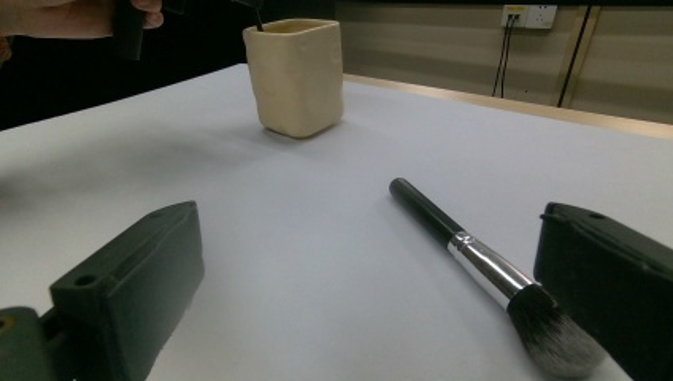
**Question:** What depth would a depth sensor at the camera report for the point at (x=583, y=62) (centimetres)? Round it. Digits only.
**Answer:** 121

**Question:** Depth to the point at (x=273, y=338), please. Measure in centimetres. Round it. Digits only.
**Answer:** 18

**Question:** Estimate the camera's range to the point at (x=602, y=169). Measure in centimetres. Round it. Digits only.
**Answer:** 29

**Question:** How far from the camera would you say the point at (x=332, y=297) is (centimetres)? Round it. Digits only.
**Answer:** 20

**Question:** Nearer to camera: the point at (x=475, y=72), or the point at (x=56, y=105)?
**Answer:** point at (x=56, y=105)

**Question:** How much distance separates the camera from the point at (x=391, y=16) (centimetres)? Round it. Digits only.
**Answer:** 153

